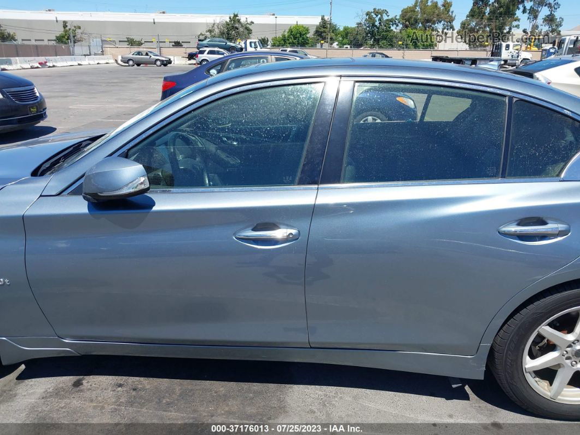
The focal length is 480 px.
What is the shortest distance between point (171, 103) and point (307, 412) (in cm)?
170

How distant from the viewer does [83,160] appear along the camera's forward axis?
2.31 metres

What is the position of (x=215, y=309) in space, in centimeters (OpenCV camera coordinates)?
(-35, 44, 226)

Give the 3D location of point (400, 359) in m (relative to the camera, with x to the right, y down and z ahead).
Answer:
(0.54, 0.69, 2.33)

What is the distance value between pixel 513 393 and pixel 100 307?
2.06 metres

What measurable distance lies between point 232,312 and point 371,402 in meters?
0.94

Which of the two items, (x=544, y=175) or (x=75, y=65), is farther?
(x=75, y=65)

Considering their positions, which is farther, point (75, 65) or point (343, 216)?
point (75, 65)

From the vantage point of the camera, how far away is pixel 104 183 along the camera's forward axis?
2.09m

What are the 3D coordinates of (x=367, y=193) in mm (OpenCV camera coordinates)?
(352, -106, 2156)

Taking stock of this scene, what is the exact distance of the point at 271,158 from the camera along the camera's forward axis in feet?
7.52

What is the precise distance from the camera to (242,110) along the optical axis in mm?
2312

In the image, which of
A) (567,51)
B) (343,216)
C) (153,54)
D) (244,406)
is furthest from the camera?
(153,54)

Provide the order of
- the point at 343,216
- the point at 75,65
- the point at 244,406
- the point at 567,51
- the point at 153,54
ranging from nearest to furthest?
the point at 343,216 < the point at 244,406 < the point at 567,51 < the point at 75,65 < the point at 153,54

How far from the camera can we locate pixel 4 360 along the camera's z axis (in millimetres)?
2443

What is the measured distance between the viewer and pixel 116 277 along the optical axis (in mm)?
2211

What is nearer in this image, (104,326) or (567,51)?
(104,326)

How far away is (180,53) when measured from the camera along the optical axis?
6259 centimetres

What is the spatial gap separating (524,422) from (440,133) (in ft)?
4.98

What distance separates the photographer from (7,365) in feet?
8.61

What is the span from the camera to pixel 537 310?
2158 millimetres

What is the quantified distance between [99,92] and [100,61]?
105 feet

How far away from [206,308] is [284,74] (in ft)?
3.88
